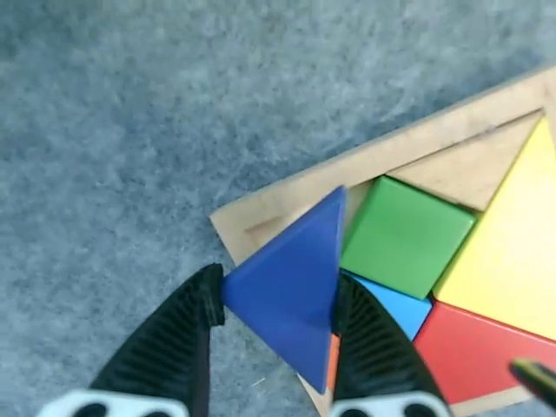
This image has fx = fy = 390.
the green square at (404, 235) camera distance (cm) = 13.3
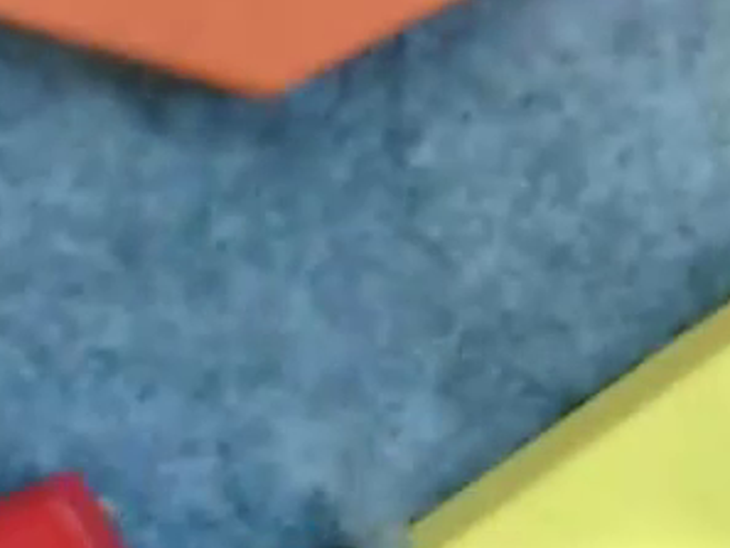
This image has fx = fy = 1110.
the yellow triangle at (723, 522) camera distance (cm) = 10.8
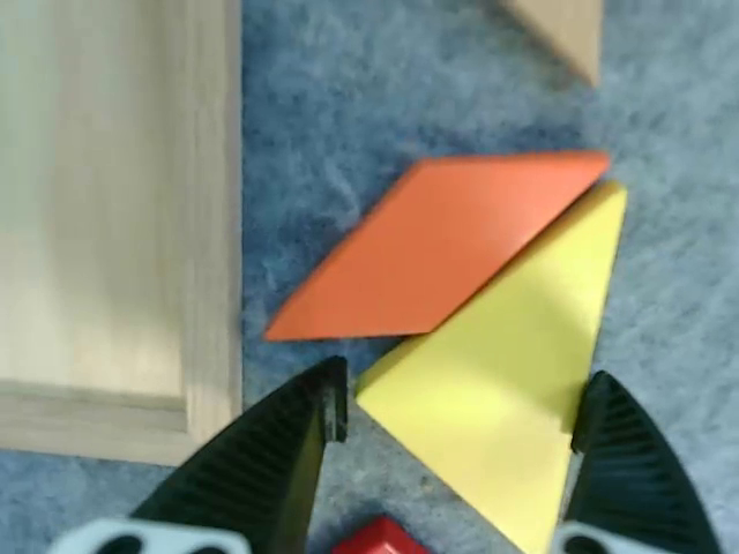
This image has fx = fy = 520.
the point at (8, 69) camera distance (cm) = 9.6
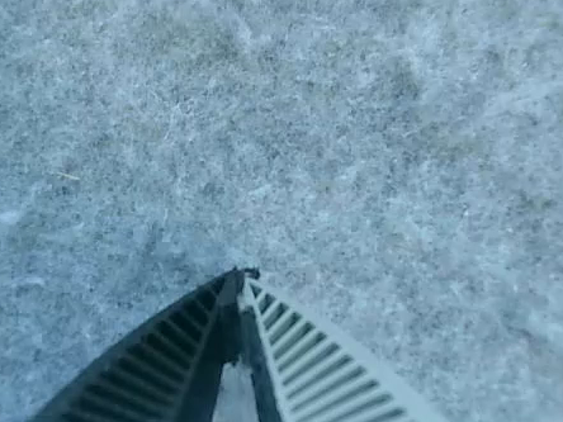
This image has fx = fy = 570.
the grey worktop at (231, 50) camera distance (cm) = 14.0
